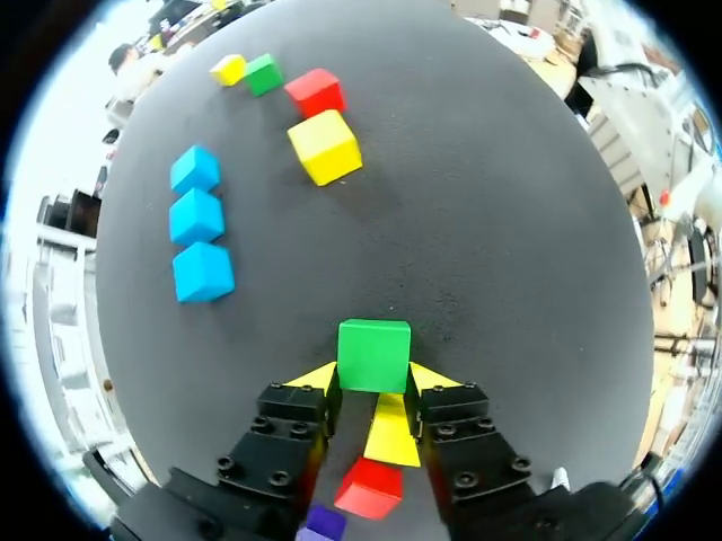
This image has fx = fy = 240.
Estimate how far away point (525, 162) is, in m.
0.127
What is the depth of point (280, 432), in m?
0.061
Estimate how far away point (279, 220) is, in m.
0.143
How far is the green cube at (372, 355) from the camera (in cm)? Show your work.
Real size ≈ 3.1 cm
Endpoints: (336, 354), (409, 358)
Apparent size = sqrt((409 - 336)^2 + (358 - 354)^2) = 73 px
Distance = focal length * real size / apparent size = 240 * 3.1 / 73 = 10.2 cm
